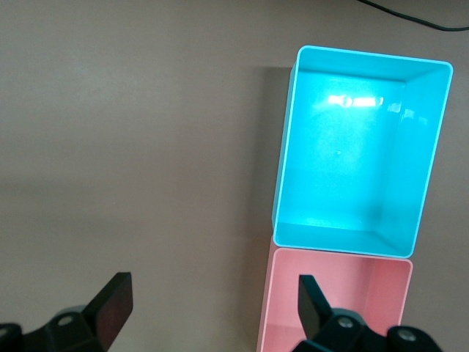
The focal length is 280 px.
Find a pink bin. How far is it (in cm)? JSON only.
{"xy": [368, 285], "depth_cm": 59.3}
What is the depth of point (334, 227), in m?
0.576
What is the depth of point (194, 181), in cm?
55.9
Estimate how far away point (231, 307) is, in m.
0.606
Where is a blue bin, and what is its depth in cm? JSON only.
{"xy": [363, 116], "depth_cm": 54.1}
